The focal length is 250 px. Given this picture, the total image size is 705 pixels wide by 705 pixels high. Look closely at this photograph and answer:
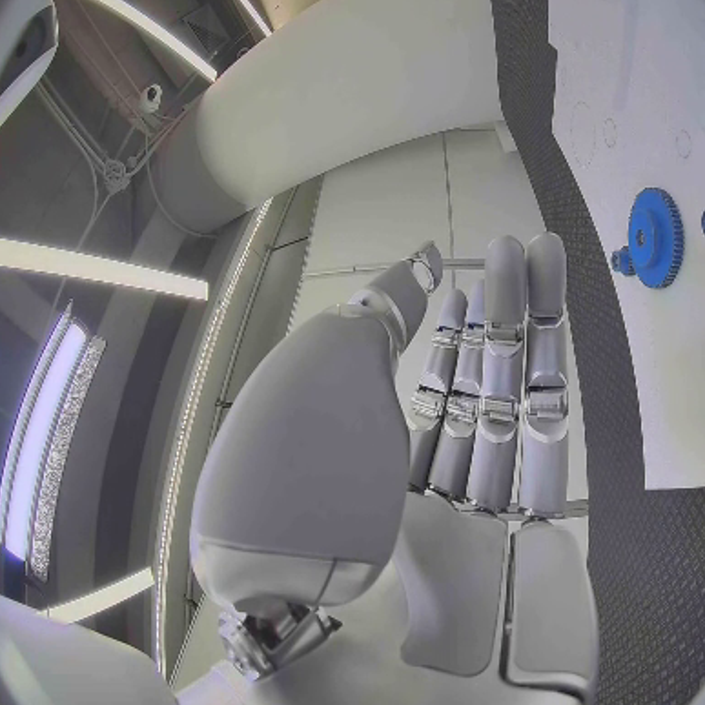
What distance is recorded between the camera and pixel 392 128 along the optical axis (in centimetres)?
120.3

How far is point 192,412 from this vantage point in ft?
4.26

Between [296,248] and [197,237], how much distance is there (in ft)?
2.78

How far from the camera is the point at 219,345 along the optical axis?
1.56 m

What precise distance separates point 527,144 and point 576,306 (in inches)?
11.86

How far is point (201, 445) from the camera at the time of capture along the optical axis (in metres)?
1.33

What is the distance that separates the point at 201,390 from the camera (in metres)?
1.38

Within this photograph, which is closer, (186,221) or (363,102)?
(363,102)

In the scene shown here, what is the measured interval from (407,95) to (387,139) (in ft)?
0.87

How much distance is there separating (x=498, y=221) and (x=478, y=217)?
108mm

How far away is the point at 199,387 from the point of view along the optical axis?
1373mm

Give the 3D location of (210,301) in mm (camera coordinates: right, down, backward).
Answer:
(-909, -254, -1438)

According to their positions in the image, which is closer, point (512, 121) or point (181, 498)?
point (512, 121)

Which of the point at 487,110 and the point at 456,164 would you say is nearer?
the point at 487,110

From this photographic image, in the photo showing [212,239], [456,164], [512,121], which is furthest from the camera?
[212,239]

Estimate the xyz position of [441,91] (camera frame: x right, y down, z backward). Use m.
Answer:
(0.442, -1.108, -0.974)

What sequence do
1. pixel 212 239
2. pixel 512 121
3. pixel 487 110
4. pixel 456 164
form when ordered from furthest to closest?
pixel 212 239 → pixel 456 164 → pixel 487 110 → pixel 512 121

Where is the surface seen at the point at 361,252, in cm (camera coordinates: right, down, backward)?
(4.6, -44.3, -132.5)

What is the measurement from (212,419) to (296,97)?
1.59 metres

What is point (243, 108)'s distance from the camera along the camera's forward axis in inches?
42.12

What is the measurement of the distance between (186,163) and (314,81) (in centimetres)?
95.5

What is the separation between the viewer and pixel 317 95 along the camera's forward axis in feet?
3.45

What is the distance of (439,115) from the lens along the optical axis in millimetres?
1091
